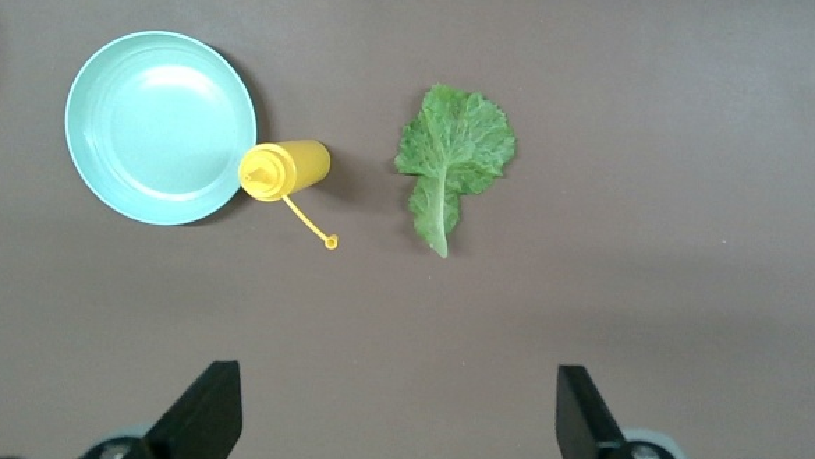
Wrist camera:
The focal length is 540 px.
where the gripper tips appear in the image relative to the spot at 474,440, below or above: above
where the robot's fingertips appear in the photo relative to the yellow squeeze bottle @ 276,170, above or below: below
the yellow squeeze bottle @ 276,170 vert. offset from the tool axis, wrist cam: up by 3.7 cm
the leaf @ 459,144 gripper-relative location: right by 3.5 cm / up by 5.1 cm / forward by 39.7 cm
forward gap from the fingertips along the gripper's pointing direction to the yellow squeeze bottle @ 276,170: 26.8 cm
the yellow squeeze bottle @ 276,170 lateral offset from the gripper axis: left by 11.5 cm
